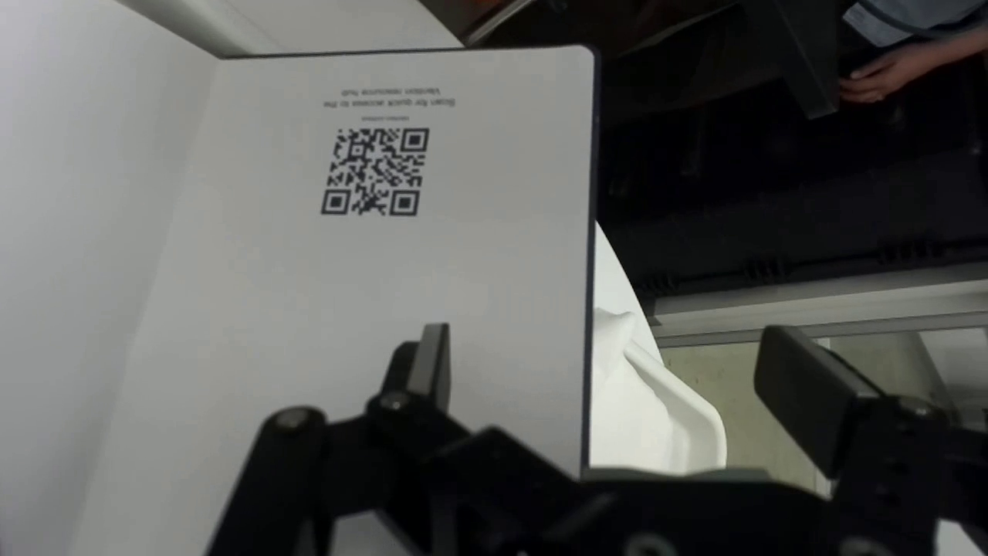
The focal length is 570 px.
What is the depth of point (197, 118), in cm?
21.8
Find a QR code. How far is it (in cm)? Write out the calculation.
Location: (379, 155)
Endpoints: (330, 170), (421, 172)
Size in pixels = sqrt((421 - 330)^2 + (172 - 170)^2) = 91 px
Physical size: about 3.4 cm
Depth = focal length * physical size / size in pixels = 570 * 3.4 / 91 = 21.3 cm
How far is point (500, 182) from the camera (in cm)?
19.4
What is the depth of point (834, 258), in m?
1.387
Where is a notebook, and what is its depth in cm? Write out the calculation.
Location: (386, 213)
Endpoints: (148, 297), (590, 305)
Size in pixels = sqrt((590 - 148)^2 + (305 - 297)^2) = 442 px
Physical size: about 15.3 cm
Depth = focal length * physical size / size in pixels = 570 * 15.3 / 442 = 19.7 cm
